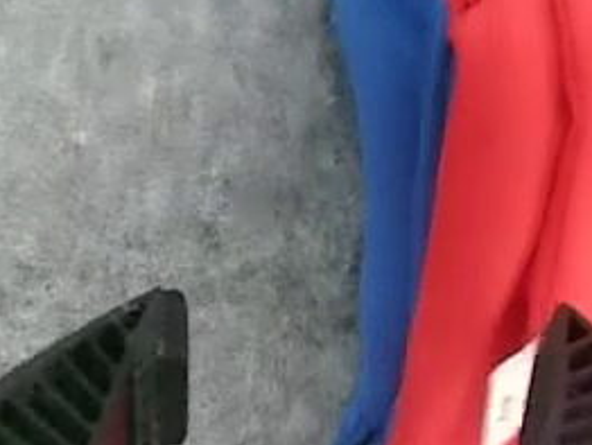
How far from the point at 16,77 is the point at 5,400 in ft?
0.34

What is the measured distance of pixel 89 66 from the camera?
0.645 ft

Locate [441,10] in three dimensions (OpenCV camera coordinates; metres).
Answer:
(0.026, -0.039, 0.184)

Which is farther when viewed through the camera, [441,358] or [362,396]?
[362,396]

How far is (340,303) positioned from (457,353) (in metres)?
0.05

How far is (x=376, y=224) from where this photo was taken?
18.9 cm

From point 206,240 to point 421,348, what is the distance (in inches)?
2.16

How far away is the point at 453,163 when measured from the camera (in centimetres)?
16.2

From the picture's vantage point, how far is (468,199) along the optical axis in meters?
0.16

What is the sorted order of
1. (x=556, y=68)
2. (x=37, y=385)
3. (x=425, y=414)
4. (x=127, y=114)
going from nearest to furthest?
(x=37, y=385), (x=556, y=68), (x=425, y=414), (x=127, y=114)

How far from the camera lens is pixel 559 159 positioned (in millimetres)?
158

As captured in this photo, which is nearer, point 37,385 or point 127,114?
point 37,385

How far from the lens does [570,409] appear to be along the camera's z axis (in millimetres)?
110

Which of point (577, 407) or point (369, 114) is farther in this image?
point (369, 114)

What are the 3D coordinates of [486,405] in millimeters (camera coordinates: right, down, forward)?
(31, 29, 167)

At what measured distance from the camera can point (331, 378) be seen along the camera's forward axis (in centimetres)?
22.1

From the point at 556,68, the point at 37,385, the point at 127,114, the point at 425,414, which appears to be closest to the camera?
the point at 37,385

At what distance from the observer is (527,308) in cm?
16.7

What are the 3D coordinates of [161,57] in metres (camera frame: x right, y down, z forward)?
(-0.027, -0.033, 0.199)

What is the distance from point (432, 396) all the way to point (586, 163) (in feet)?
0.16

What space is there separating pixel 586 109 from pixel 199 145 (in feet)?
0.26

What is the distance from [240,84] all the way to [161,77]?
0.053 feet

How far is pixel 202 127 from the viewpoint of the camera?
204 millimetres
